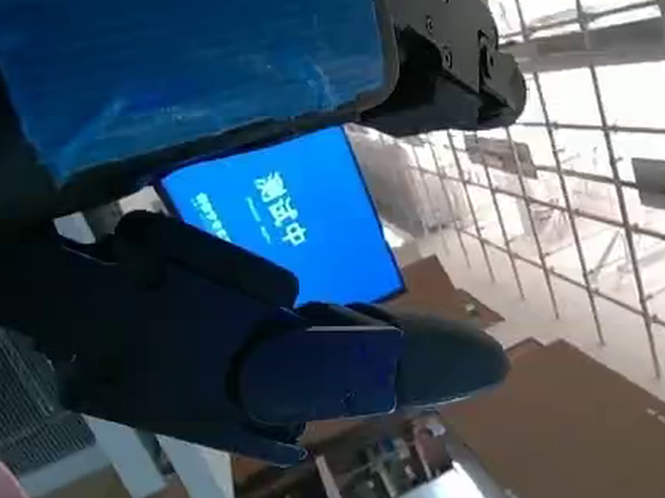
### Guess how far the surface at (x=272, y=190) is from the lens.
approximately 1.22 m

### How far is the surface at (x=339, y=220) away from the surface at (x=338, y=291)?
approximately 0.15 m

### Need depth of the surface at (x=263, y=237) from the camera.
approximately 1.24 m

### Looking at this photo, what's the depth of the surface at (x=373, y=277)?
approximately 1.36 m

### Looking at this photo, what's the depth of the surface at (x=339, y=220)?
approximately 1.29 m

